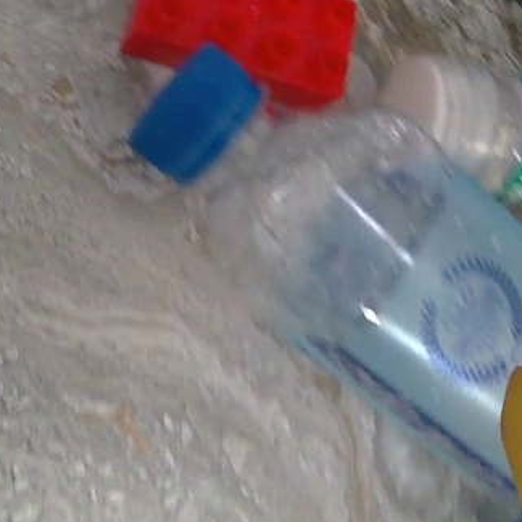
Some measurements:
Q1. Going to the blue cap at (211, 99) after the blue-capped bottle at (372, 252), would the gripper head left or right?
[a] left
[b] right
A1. [a]

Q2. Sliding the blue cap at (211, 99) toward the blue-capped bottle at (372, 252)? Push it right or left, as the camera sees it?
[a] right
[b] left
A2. [a]

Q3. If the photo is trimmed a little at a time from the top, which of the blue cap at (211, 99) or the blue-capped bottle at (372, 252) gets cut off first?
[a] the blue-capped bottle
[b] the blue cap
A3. [b]

